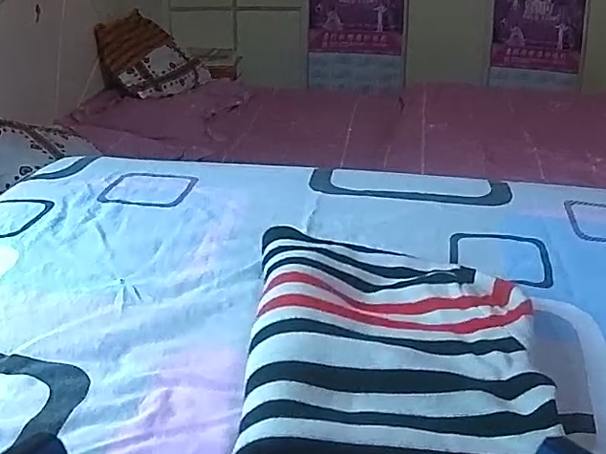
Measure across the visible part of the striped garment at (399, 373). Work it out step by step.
Actual span ≈ 20.8 cm
Endpoints: (247, 352), (557, 396)
Apparent span = √((557 - 247)² + (396 - 352)²) = 313 px
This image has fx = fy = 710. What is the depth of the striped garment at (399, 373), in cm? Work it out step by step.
Distance from the camera = focal length · actual span / apparent span = 710 · 20.8 / 313 = 47.2 cm
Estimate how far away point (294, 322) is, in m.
0.495
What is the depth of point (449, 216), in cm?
80.0
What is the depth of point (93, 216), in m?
0.778
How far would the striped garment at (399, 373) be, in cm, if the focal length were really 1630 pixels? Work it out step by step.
Distance from the camera = focal length · actual span / apparent span = 1630 · 20.8 / 313 = 108.3 cm
